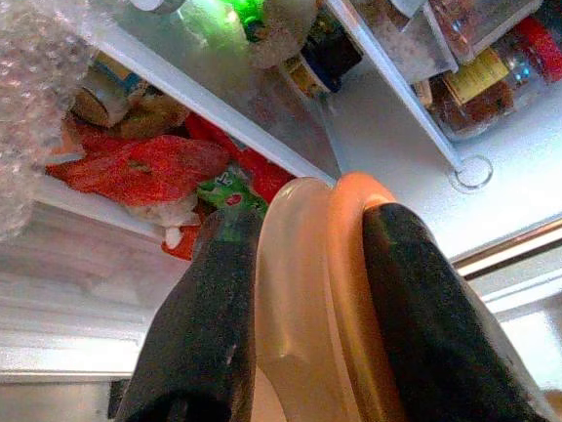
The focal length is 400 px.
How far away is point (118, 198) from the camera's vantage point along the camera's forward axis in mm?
466

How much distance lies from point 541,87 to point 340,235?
1.655 feet

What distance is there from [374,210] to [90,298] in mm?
699

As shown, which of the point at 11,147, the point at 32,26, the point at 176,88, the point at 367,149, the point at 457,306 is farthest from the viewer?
the point at 367,149

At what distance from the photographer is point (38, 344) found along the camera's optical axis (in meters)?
0.618

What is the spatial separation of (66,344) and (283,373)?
2.302 ft

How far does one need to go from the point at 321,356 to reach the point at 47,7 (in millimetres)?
177

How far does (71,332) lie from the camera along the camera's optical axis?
2.176 ft

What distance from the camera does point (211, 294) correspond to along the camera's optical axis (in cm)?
6.4

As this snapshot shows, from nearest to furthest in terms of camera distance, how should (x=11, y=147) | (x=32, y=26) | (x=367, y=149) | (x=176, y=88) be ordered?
(x=32, y=26) < (x=11, y=147) < (x=176, y=88) < (x=367, y=149)

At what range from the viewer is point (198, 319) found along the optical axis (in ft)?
0.198

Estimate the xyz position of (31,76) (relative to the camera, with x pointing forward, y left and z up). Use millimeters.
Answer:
(181, 115, 62)

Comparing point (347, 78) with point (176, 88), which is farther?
point (347, 78)

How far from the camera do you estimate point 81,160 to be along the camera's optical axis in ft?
1.467

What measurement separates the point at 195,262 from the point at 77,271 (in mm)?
606

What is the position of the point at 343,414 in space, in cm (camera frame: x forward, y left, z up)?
(6.9, -1.1, -3.5)

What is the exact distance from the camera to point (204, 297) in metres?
0.064

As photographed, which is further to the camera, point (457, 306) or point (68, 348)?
point (68, 348)

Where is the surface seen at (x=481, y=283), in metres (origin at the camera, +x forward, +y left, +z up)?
(0.487, -0.246, -0.089)

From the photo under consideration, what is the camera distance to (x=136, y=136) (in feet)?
1.540

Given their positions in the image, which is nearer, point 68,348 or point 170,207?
point 170,207

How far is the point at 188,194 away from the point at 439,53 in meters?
0.327

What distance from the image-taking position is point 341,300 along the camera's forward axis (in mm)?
73
